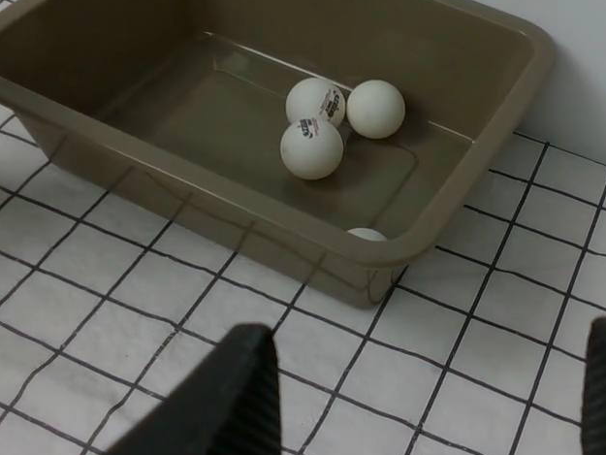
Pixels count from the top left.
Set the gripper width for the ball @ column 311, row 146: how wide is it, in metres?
Approximately 0.039 m.
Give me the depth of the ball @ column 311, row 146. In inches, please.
Depth: 21.5 in.
